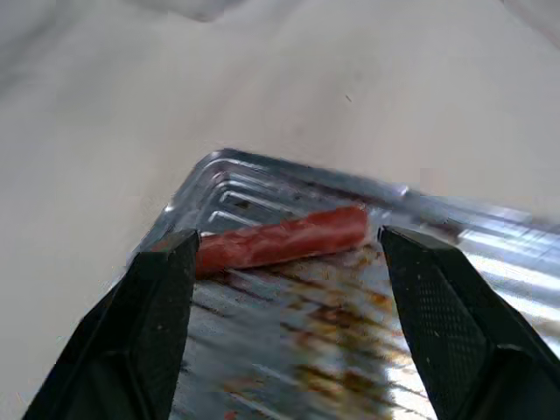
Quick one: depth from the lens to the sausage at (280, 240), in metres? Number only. 0.145
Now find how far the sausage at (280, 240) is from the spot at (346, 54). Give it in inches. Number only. 6.0
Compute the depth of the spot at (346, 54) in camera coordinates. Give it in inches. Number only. 9.1
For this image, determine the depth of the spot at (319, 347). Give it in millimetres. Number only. 132
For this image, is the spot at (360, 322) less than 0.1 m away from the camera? no
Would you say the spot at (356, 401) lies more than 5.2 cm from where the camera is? yes
